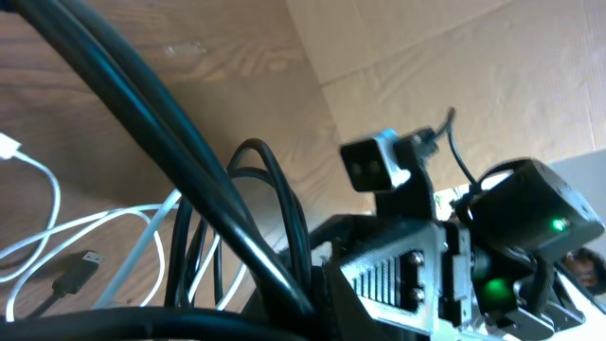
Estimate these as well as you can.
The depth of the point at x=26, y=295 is 8 in.
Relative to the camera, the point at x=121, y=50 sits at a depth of 2 in.
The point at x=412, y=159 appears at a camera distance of 8 in.
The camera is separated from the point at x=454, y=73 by 29 in.
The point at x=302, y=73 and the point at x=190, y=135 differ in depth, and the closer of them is the point at x=190, y=135.
